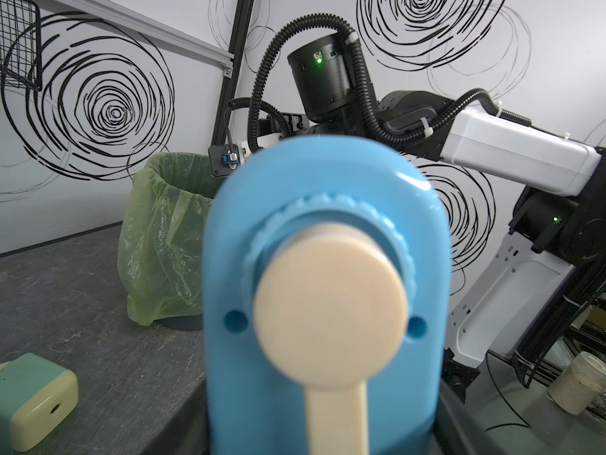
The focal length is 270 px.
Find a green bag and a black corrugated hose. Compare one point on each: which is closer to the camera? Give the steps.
Green bag: at (152, 263), depth ≈ 35.5 cm
Black corrugated hose: at (403, 141), depth ≈ 27.2 cm
Compare the depths: 27.2 < 35.5
Answer: black corrugated hose
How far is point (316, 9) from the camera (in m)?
0.70
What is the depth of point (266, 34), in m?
0.77
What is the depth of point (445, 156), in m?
0.30
